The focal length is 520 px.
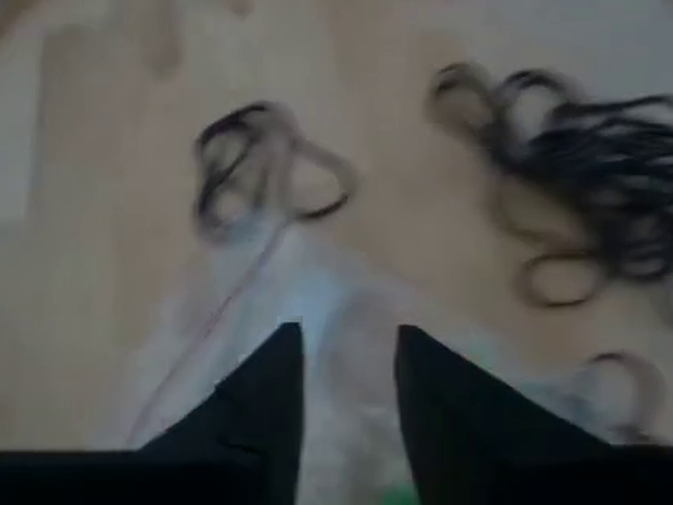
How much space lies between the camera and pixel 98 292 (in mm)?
227

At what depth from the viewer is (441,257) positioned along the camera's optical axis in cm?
24.0

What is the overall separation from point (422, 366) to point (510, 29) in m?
0.285

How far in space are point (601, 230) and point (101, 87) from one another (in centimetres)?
26.8

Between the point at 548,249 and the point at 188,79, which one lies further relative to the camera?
the point at 188,79

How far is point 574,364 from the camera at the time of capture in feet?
0.719

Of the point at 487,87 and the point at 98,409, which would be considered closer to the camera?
the point at 98,409

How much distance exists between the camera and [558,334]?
0.225 metres

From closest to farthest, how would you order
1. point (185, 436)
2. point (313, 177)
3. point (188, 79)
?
1. point (185, 436)
2. point (313, 177)
3. point (188, 79)

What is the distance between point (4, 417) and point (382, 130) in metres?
0.218

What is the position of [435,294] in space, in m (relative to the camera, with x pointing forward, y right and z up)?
(0.232, 0.042, -0.018)

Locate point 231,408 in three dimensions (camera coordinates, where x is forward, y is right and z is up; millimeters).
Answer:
(68, -14, -21)

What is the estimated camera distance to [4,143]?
0.868 feet

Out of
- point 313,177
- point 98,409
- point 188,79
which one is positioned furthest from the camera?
point 188,79

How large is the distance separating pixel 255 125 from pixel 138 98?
0.070m

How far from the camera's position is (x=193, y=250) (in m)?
0.238

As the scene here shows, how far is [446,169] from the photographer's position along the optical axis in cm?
26.4

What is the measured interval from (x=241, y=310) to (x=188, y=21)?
19.2cm

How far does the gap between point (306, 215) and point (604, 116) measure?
165mm

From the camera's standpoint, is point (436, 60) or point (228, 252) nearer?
point (228, 252)

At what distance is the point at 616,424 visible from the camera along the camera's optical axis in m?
0.208

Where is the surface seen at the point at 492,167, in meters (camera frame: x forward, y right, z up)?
(0.264, 0.076, 0.042)

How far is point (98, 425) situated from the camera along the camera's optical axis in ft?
0.656
